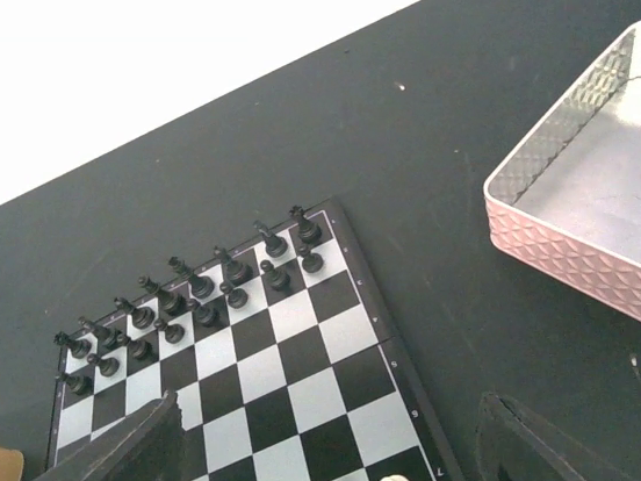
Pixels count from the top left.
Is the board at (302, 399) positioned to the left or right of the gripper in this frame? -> Left.
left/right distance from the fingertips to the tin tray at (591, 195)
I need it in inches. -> Around 6.7 in right.
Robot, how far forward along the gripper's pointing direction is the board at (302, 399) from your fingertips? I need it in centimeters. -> 14.3 cm along the approach axis.
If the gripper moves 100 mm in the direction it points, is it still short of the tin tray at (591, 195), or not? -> yep
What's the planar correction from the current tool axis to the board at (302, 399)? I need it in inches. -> Move the gripper 0.6 in left and 4.8 in down.
